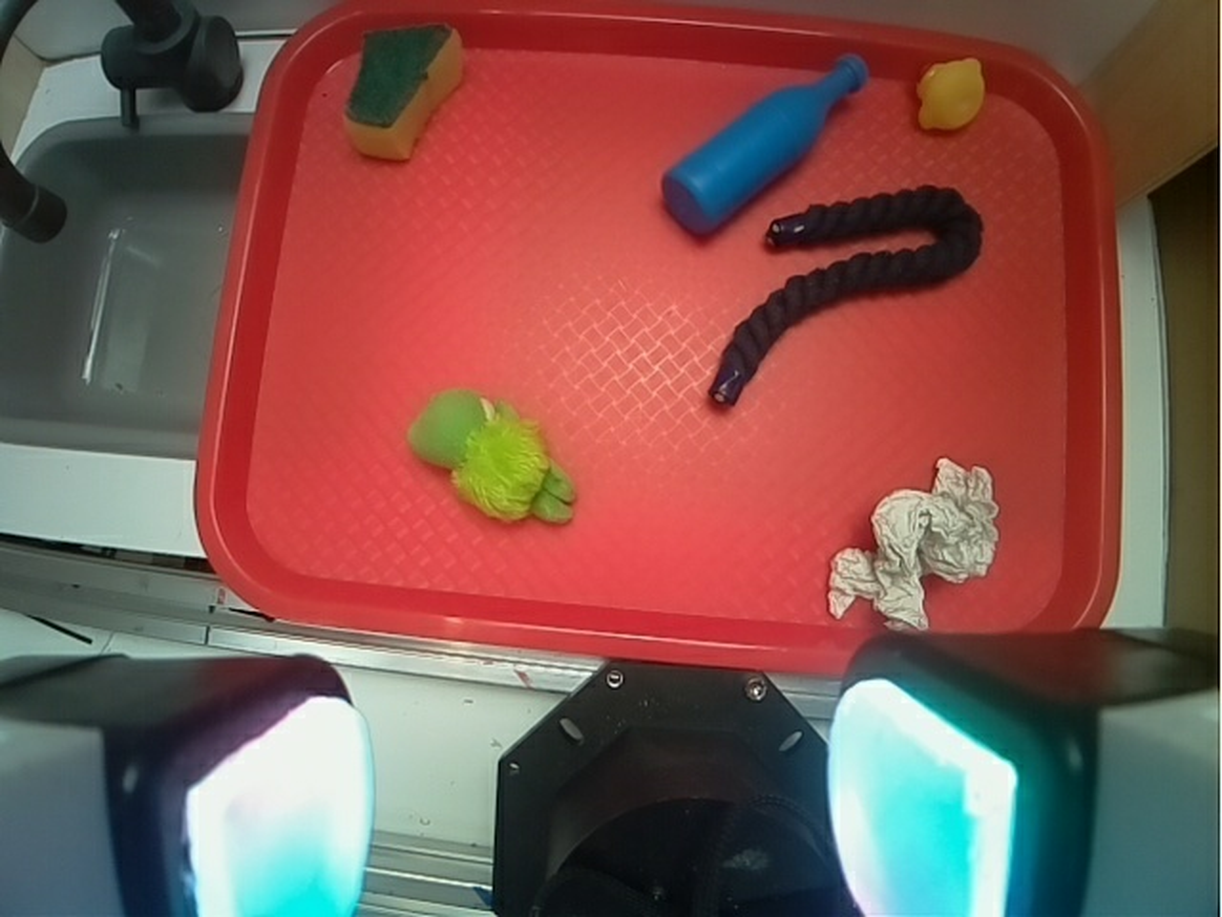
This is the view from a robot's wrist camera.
For the green animal, the width is 4.0 centimetres.
Measured end to end, the green animal is approximately 7.6 centimetres.
The range from the camera to the green animal is 25.7 centimetres.
